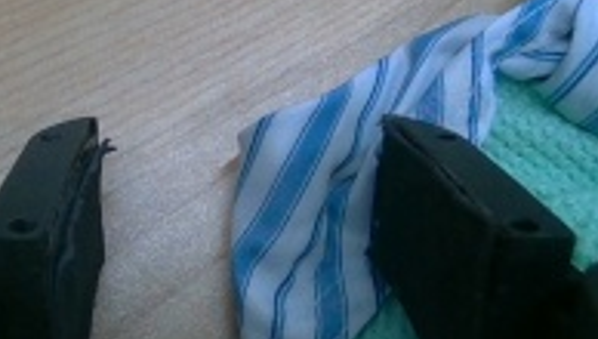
- the spot at (161, 208) distance from lens (mm): 109
- farther from lens, the spot at (596, 272) or the spot at (349, 127): spot at (349, 127)
- the spot at (559, 63) distance to camera (mm): 123
